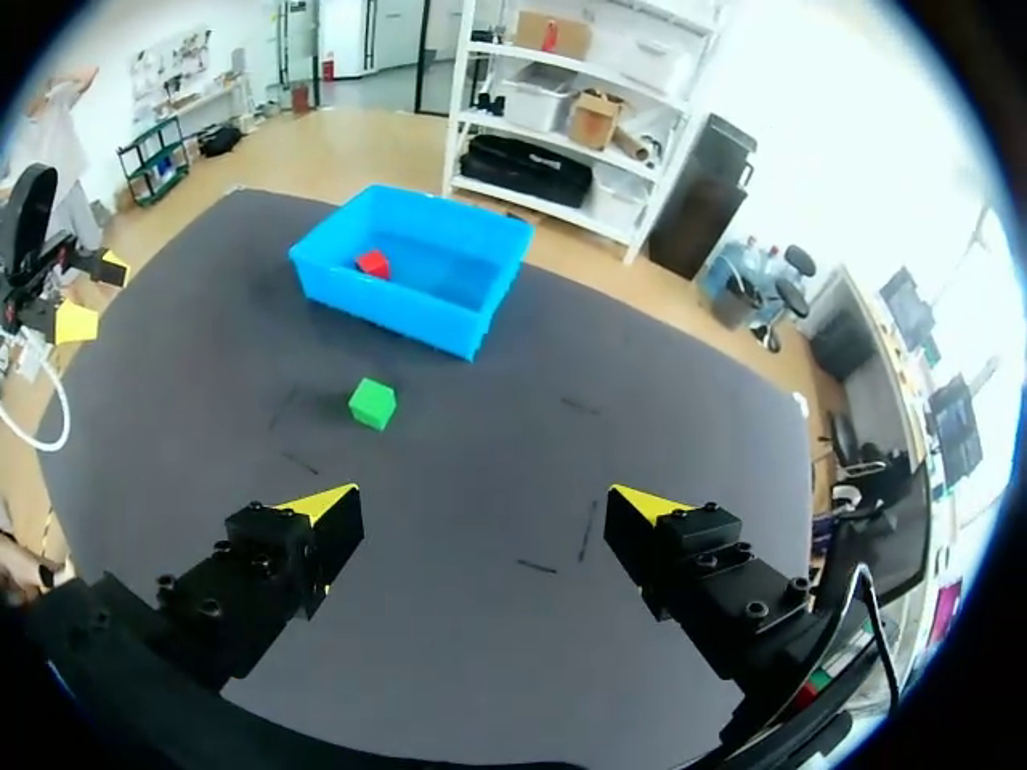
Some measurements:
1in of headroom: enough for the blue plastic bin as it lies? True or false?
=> False
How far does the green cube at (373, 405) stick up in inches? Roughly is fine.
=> 1in
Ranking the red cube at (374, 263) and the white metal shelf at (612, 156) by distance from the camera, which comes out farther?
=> The white metal shelf
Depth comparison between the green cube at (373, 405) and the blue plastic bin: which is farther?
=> The blue plastic bin
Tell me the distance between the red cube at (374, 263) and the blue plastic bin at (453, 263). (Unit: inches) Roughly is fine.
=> 4in
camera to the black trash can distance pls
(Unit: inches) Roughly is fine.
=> 59in
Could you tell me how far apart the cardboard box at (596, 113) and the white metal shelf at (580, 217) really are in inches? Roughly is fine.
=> 24in
